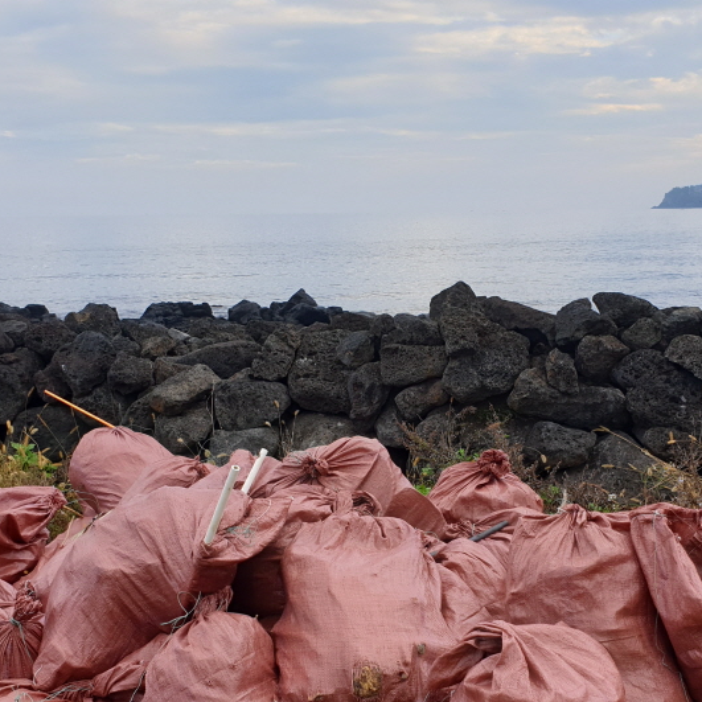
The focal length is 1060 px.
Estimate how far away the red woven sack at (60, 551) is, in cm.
366.2
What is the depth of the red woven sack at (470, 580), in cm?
309.2
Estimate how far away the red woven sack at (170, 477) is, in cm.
350.2
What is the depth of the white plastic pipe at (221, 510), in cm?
283.8
